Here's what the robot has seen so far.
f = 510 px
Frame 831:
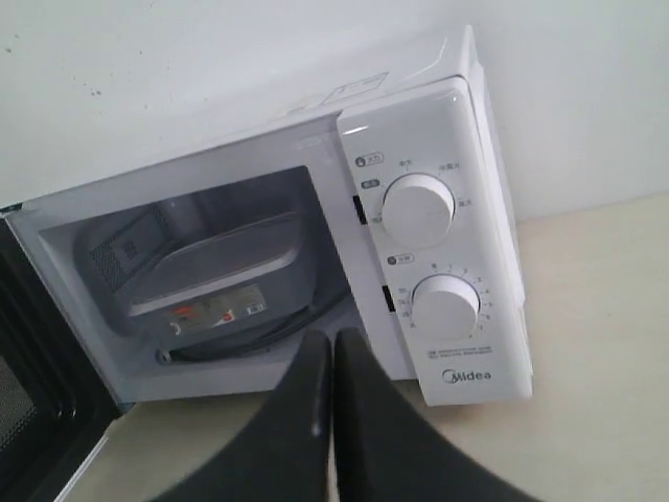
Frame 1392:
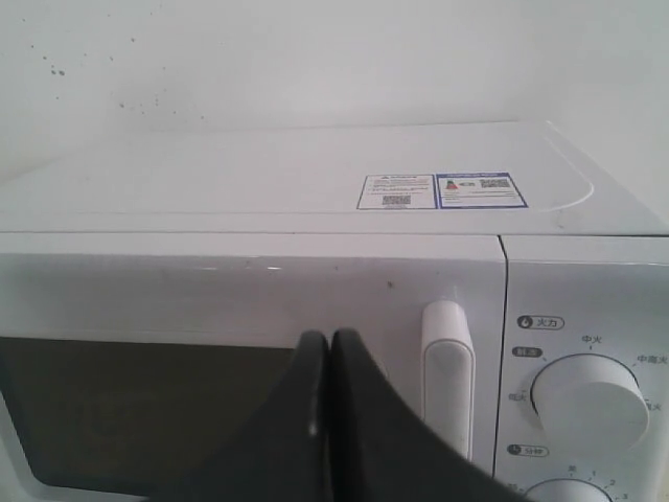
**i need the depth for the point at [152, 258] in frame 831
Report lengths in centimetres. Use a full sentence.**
The estimated depth of the point at [152, 258] in frame 831 from the camera is 60.2 cm.

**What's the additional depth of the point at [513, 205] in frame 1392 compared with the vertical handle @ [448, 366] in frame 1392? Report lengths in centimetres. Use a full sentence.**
The camera's distance to the point at [513, 205] in frame 1392 is greater than its distance to the vertical handle @ [448, 366] in frame 1392 by 8.2 cm.

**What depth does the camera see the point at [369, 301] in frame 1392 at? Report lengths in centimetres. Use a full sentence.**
The point at [369, 301] in frame 1392 sits 24.0 cm from the camera.

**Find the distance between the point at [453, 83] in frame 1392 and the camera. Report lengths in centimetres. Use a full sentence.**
From where the picture was taken, the point at [453, 83] in frame 1392 is about 51.4 cm away.

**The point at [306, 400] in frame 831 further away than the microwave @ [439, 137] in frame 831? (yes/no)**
No.

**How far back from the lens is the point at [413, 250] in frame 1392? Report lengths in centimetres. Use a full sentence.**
The estimated depth of the point at [413, 250] in frame 1392 from the camera is 24.0 cm.

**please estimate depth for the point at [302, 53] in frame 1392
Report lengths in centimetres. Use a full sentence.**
By my estimate, the point at [302, 53] in frame 1392 is 52.3 cm from the camera.

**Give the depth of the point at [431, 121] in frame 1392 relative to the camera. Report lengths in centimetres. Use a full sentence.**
The z-distance from the camera to the point at [431, 121] in frame 1392 is 53.5 cm.

